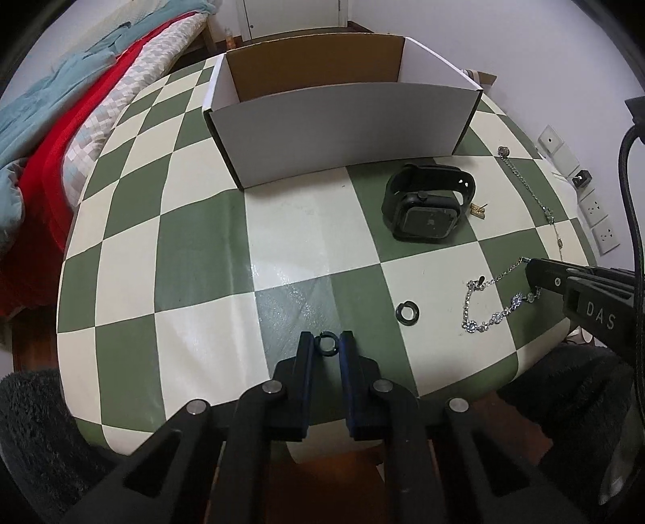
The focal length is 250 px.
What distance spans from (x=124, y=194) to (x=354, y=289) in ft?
0.78

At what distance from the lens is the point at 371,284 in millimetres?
141

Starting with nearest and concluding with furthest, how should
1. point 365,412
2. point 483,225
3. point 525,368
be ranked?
point 365,412 < point 525,368 < point 483,225

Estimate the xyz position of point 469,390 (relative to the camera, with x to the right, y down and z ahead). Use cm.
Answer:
(8.7, 7.0, 11.7)

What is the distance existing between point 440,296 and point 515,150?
0.696ft

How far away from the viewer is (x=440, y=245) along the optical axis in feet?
0.49

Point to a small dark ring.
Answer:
(327, 342)

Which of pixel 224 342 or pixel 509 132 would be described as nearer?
pixel 224 342

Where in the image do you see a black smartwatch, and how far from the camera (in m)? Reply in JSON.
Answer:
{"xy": [427, 202], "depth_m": 0.122}

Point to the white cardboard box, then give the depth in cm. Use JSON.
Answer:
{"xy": [343, 133], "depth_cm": 14.1}

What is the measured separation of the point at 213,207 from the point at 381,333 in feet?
0.47

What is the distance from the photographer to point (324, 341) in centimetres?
13.1

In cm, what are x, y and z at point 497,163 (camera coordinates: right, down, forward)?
(16.7, -10.7, 17.8)

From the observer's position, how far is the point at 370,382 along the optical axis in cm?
7.9

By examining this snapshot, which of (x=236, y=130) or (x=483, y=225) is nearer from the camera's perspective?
(x=236, y=130)

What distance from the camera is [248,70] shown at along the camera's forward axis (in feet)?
0.54

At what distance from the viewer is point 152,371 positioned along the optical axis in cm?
12.4

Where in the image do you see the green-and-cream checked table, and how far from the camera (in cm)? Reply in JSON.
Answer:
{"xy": [194, 250], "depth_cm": 15.2}

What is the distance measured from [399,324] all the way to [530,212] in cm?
16.6

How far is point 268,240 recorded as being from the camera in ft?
0.50

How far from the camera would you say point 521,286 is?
0.450ft
